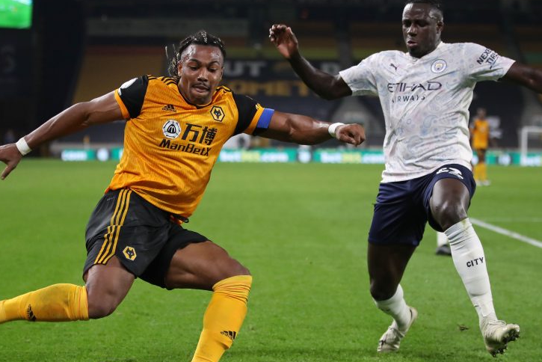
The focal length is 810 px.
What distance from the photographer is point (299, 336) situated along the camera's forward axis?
596 centimetres

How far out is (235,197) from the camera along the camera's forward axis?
62.1 feet

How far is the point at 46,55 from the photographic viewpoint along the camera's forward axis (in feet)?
145

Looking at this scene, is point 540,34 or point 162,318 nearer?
point 162,318

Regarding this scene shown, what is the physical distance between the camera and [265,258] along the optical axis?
9.94 meters

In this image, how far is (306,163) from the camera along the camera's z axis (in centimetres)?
3942

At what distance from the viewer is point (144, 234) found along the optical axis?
444 centimetres

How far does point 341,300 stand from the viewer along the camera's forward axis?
7.46m

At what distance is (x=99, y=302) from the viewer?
4.13m

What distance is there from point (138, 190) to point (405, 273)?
4919 millimetres

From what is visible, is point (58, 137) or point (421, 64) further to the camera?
point (421, 64)

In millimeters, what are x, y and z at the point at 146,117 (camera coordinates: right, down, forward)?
(-699, -360, 4584)

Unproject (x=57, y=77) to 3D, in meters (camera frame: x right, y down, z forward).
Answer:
(-11.65, -5.66, 44.58)

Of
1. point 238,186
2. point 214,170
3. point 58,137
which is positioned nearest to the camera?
point 58,137

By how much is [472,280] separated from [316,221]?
31.3 feet

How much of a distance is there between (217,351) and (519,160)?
38.1 meters

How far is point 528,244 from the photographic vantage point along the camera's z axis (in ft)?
37.4

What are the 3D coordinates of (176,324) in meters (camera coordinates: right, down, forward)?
(-0.74, 1.13, 6.37)

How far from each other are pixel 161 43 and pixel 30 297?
150 feet

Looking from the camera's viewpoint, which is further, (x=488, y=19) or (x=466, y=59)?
(x=488, y=19)

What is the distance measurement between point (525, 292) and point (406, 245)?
9.89 feet

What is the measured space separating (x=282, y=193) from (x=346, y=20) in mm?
32386

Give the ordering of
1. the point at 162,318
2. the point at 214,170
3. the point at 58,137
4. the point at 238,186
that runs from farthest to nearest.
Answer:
1. the point at 214,170
2. the point at 238,186
3. the point at 162,318
4. the point at 58,137
